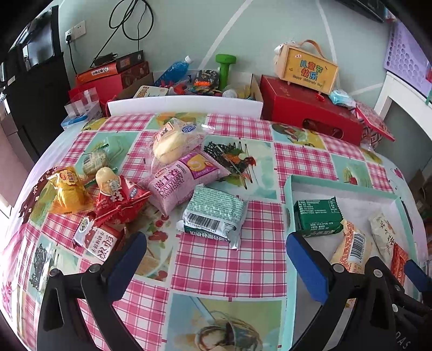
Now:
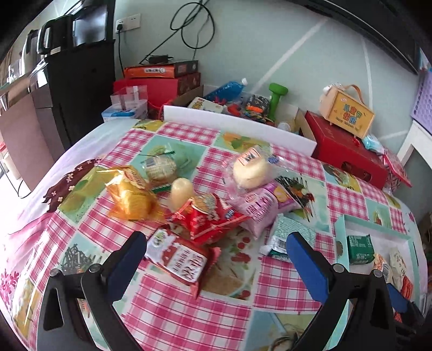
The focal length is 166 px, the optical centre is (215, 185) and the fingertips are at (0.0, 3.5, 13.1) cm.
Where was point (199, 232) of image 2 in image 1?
[103, 214]
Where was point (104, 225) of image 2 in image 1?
[57, 222]
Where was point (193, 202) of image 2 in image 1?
[101, 187]
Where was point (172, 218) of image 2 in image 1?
[96, 205]
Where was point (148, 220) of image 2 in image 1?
[83, 211]
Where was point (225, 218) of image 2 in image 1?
[129, 197]
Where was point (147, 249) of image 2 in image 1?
[76, 235]
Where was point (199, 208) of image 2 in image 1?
[103, 191]
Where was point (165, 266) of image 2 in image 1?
[87, 248]
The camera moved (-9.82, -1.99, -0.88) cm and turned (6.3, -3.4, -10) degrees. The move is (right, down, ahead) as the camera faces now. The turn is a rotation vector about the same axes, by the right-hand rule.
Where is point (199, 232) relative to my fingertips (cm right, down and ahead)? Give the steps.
Same point in image 1: (103, 214)
Lens distortion: too large to triangulate
Estimated depth ≈ 15.5 cm
Right of the camera = (x − centre x) × depth ÷ focal length = (199 − 215) × 15.5 ÷ 166 = -1.5 cm
Down from the camera = (y − centre y) × depth ÷ focal length = (232 − 185) × 15.5 ÷ 166 = 4.4 cm
From the fingertips = (right, down, depth) − fingertips = (-1.5, 4.4, 15.5) − (0.0, 3.5, 13.1) = (-1.5, 0.9, 2.4) cm
Between the fingers? no
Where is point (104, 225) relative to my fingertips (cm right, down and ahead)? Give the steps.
Same point in image 1: (57, 222)
Lens distortion: too large to triangulate
Estimated depth ≈ 18.9 cm
Right of the camera ≈ -15.3 cm
Down from the camera ≈ 5.5 cm
From the fingertips = (right, down, depth) − fingertips = (-15.3, 5.5, 18.9) − (0.0, 3.5, 13.1) = (-15.3, 2.0, 5.8) cm
Between the fingers? no
